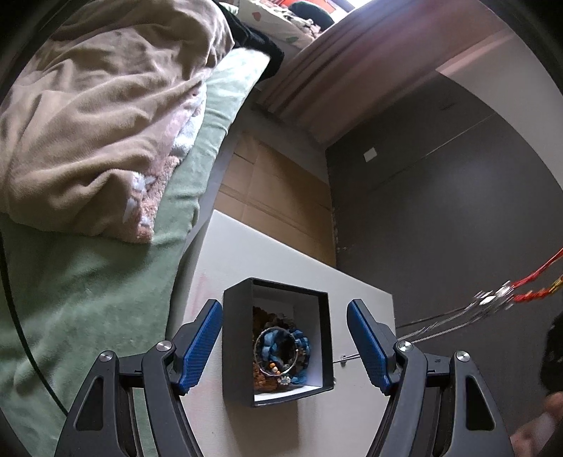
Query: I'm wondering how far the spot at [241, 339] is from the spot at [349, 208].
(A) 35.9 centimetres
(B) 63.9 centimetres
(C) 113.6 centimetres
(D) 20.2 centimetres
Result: C
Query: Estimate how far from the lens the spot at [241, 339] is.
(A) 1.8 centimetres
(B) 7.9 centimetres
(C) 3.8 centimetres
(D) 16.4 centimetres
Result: D
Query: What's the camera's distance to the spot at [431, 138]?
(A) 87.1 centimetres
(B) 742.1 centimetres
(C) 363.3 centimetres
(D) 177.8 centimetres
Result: A
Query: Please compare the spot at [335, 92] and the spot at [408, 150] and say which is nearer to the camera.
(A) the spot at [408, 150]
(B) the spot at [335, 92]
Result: A
